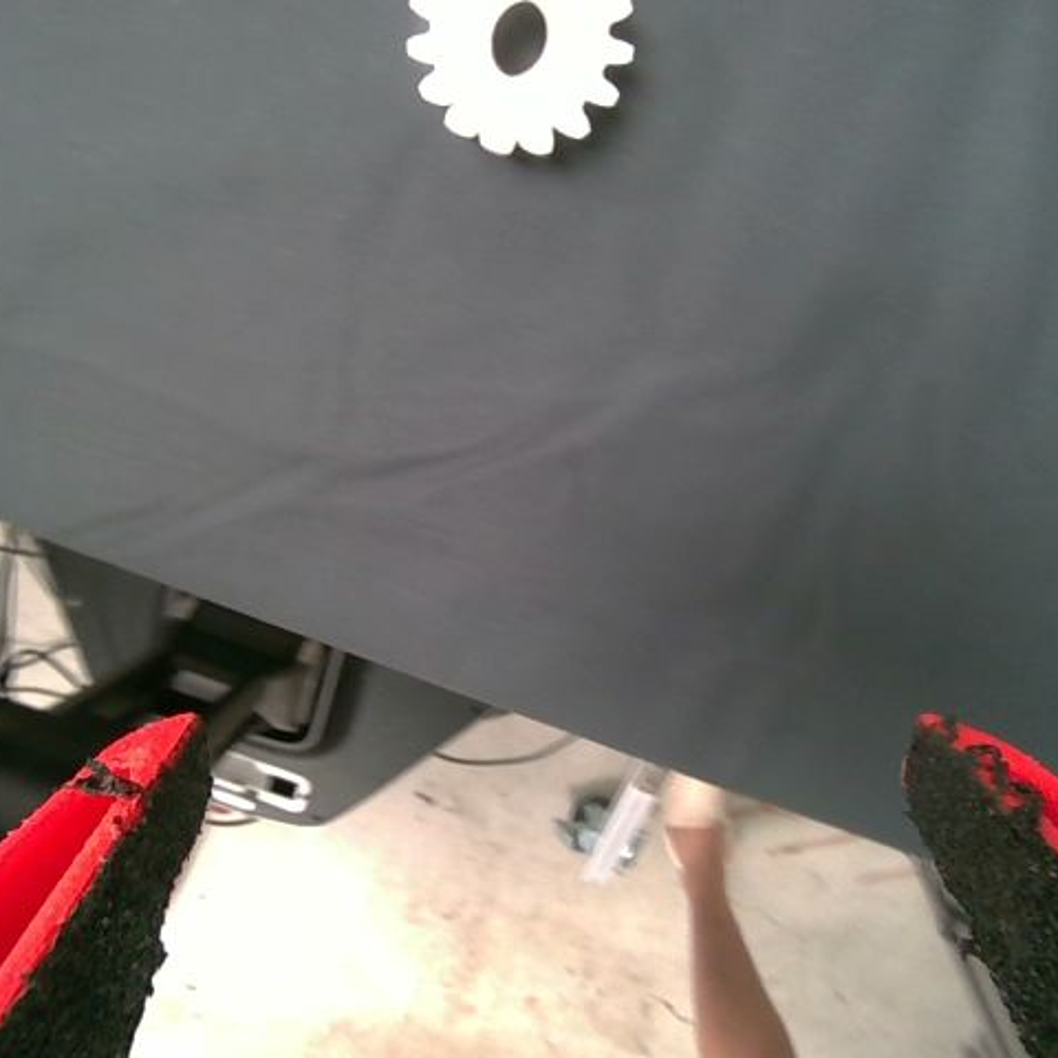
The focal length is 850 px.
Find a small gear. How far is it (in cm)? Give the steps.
Position in the image: (534, 104)
Endpoints: (424, 78), (605, 78)
Size in pixels = 605 - 424 = 181 px
Physical size ≈ 4.5 cm
Distance = focal length · physical size / size in pixels = 850 · 4.5 / 181 = 21.1 cm
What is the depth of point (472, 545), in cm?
24.8
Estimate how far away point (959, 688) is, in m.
0.248
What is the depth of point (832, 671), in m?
0.249
